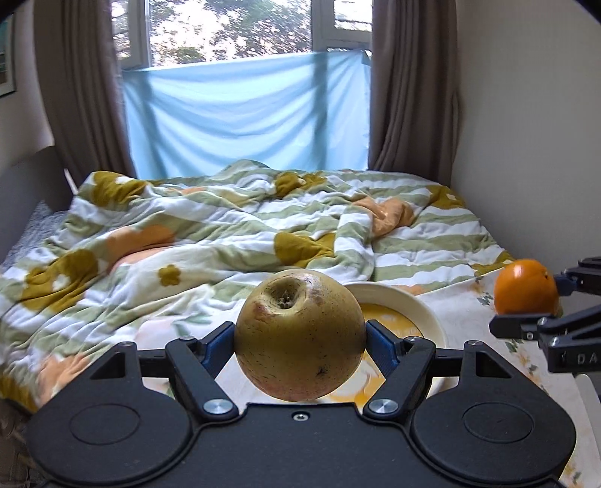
the yellow pear-like fruit z distance from camera (cm): 11
the yellow pear-like fruit - width (cm): 6
